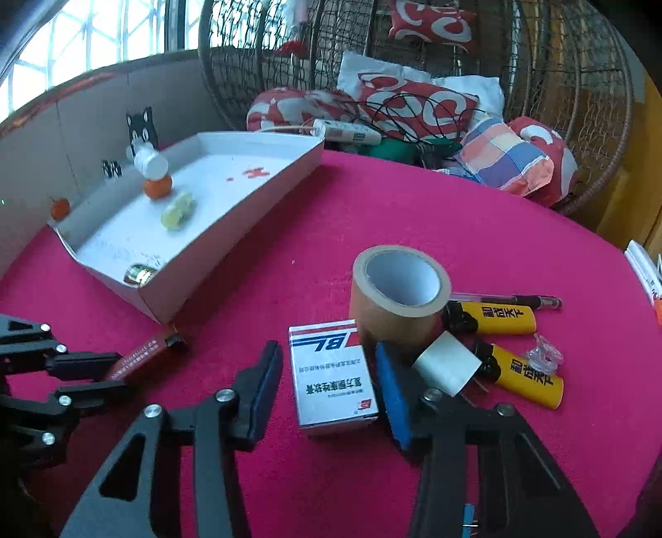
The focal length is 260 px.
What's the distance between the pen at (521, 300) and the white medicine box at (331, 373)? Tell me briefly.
0.163 m

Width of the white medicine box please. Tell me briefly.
About 0.033 m across.

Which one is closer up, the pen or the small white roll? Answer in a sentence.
The small white roll is closer to the camera.

